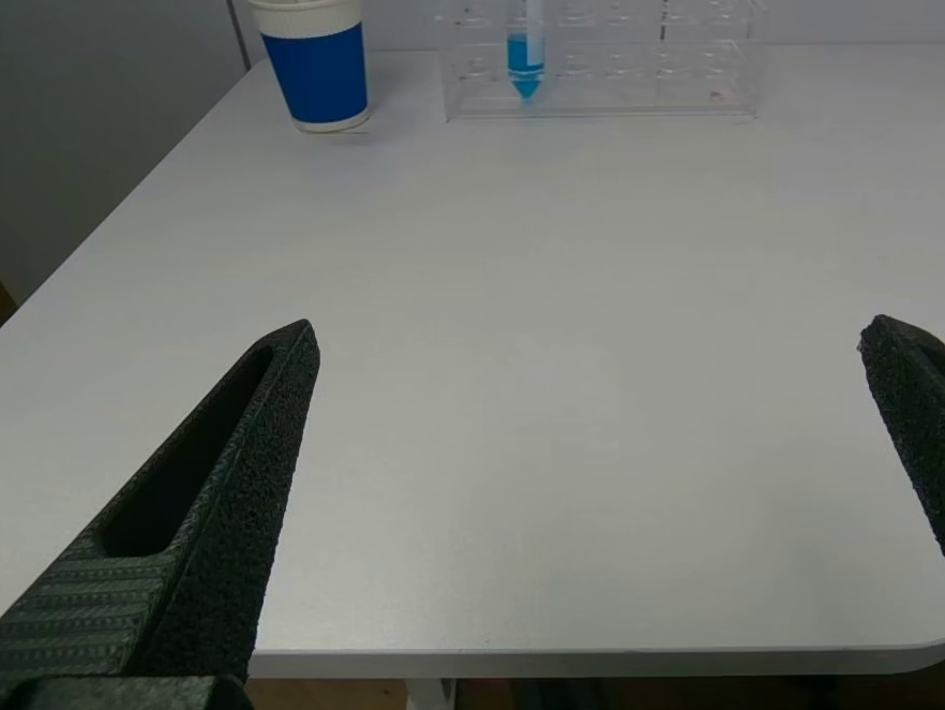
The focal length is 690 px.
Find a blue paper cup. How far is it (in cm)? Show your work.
Position in the image: (310, 28)
Edge pixels: (271, 58), (362, 51)
Size in the image = sqrt((362 - 271)^2 + (58 - 51)^2) = 91 px
Real size: about 6.3 cm
Depth = focal length * real size / size in the image = 690 * 6.3 / 91 = 47.8 cm
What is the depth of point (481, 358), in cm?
32.5
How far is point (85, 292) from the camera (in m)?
0.37
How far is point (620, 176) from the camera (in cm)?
45.6
